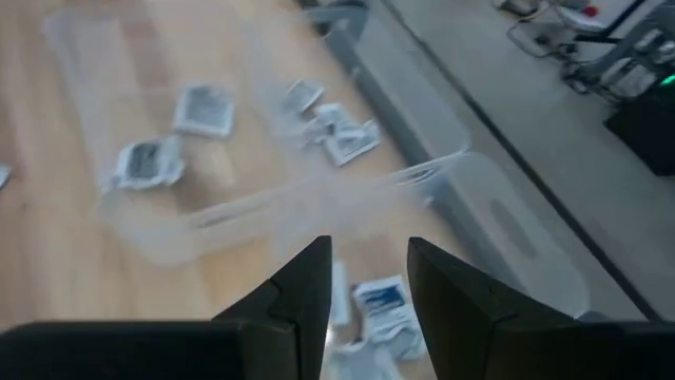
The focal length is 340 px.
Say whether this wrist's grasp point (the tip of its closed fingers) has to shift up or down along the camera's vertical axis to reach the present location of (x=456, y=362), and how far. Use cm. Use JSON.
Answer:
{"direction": "down", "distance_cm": 1.8}

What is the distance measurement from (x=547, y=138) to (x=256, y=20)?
6.367 ft

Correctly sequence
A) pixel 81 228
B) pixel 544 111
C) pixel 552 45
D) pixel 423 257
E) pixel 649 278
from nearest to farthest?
pixel 423 257 → pixel 81 228 → pixel 649 278 → pixel 544 111 → pixel 552 45

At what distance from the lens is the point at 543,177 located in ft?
5.58

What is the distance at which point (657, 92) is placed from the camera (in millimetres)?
1855

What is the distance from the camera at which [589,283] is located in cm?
140.1

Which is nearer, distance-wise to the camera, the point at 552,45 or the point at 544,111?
the point at 544,111

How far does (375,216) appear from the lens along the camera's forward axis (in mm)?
321

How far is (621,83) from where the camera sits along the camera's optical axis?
2.37 metres

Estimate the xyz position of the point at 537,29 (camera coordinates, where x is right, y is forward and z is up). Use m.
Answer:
(1.596, 2.703, 1.287)

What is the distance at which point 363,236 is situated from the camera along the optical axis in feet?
1.01

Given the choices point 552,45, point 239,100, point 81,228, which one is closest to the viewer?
point 81,228

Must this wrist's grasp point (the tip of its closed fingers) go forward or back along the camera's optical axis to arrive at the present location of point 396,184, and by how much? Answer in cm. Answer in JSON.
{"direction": "forward", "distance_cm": 16.5}

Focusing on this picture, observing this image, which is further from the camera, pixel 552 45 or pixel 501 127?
pixel 552 45

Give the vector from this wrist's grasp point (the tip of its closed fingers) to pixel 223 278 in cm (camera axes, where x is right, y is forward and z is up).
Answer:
(-9.6, 14.8, -4.7)

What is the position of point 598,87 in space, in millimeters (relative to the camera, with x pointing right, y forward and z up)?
(1808, 2344, 715)

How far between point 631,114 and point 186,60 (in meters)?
2.49

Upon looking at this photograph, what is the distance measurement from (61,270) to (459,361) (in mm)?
268

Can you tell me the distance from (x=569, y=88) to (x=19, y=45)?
274.9 centimetres

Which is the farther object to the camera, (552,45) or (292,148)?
(552,45)

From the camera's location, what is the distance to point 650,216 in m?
1.73

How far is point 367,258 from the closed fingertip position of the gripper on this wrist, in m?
0.19

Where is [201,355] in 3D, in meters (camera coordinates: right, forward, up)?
(-0.014, 0.036, -0.017)

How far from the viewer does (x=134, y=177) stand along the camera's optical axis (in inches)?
10.74

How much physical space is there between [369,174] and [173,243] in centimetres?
18.9

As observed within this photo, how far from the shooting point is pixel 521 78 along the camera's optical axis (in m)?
2.20

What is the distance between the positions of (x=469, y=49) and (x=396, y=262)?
2.34m
